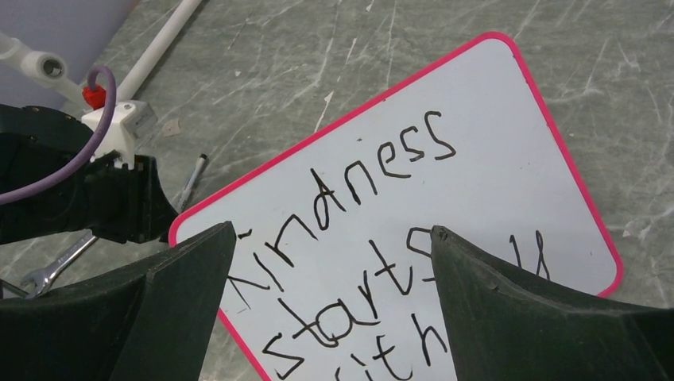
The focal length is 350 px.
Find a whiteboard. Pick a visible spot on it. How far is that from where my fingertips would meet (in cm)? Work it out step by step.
Where the fingertips would meet: at (329, 232), depth ≈ 14.9 cm
Whiteboard: at (445, 155), depth ≈ 30.6 cm
Ahead = object depth - fingertip depth = 30.6 - 14.9 = 15.7 cm
Right of the fingertips ≈ 9.7 cm
Down from the fingertips ≈ -4.9 cm
Straight-line distance = √(ahead² + right² + down²) = √(15.7² + 9.7² + (-4.9)²) = 19.1 cm
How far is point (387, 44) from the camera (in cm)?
55.2
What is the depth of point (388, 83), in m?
0.52
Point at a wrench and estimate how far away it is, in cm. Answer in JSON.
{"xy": [40, 277], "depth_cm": 49.5}
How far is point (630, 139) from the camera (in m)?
0.42
